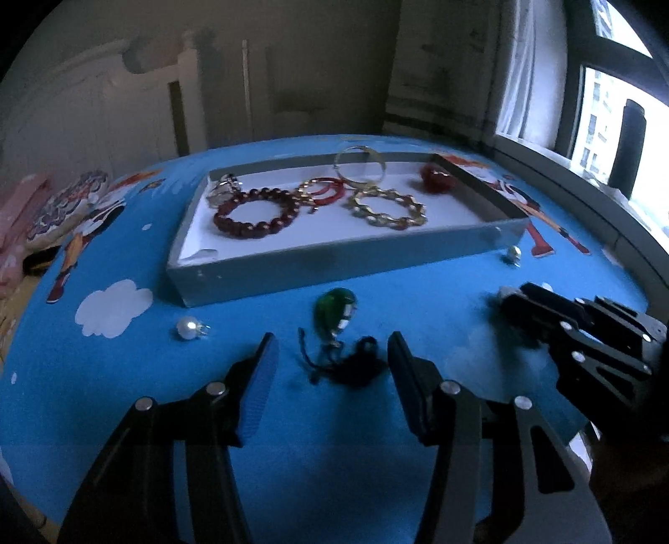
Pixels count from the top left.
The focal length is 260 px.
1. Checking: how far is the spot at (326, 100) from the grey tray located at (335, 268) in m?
Approximately 0.927 m
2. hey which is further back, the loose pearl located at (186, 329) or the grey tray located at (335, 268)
The grey tray
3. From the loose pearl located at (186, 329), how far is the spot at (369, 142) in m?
Approximately 0.470 m
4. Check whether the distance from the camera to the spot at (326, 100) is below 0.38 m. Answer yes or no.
No
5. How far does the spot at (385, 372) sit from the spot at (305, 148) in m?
Approximately 0.403 m
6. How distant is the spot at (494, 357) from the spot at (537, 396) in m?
Approximately 0.039 m
